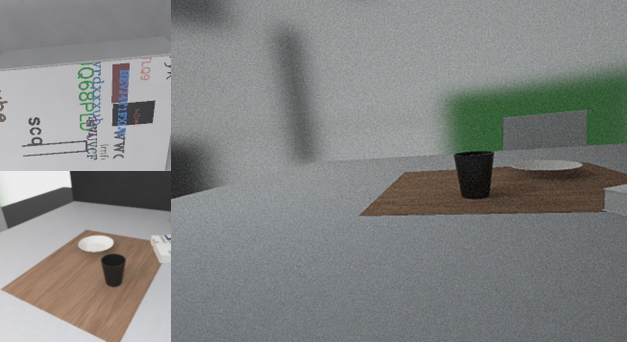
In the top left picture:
What is the direct line distance between the book at pixel x=3, y=137 and the spot at x=98, y=88? Tell me briefly.
Close to 6.9 cm.
does the camera sit more than 12 cm from the book at pixel x=3, y=137
True or false?
true
What's the length of the vector from the spot at x=3, y=143 to the spot at x=25, y=113? Answer in a sentence.
I get 2.8 cm.
What's the distance to the spot at x=117, y=102 from the camera position? Tell me briefly.
17.3 cm from the camera.
how far is the spot at x=117, y=102 from the spot at x=40, y=128 in real life
Answer in a sentence.
It's about 5.0 cm.
How much distance separates the camera from the spot at x=3, y=143? Answer in a sentence.
It's roughly 17.6 cm from the lens.
Let me know the depth of the spot at x=98, y=88. Answer in a sentence.
It's about 16.7 cm away.
